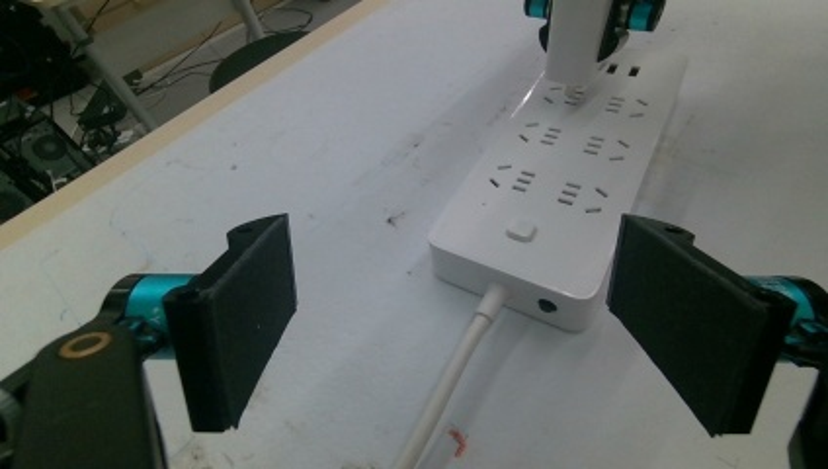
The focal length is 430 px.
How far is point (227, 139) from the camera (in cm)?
37.3
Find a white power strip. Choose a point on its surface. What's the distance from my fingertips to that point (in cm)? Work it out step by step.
Where the fingertips would meet: at (450, 262), depth ≈ 11.4 cm
White power strip: at (524, 233), depth ≈ 20.7 cm
Forward = object depth - fingertip depth = 20.7 - 11.4 = 9.3 cm
Right of the fingertips ≈ 4.4 cm
Down from the fingertips ≈ -0.8 cm
Distance = √(forward² + right² + down²) = √(9.3² + 4.4² + (-0.8)²) = 10.3 cm
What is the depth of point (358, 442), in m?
0.188
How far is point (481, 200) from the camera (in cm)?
23.0
